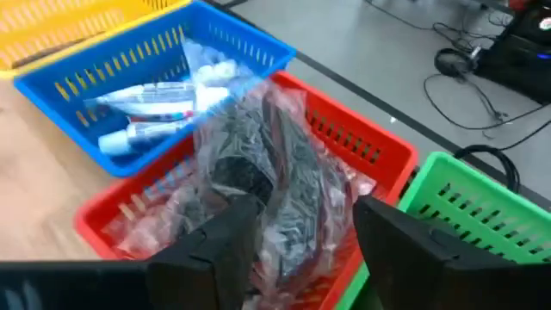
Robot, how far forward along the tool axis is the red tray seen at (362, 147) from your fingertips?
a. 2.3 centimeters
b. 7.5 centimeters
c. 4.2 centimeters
b
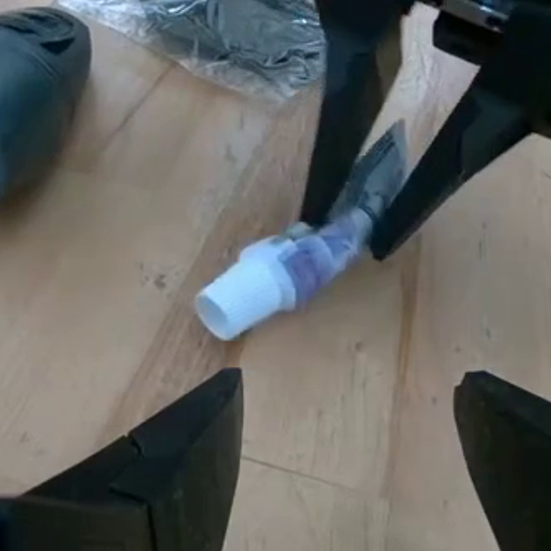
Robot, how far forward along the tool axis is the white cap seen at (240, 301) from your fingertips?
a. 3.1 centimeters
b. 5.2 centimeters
a
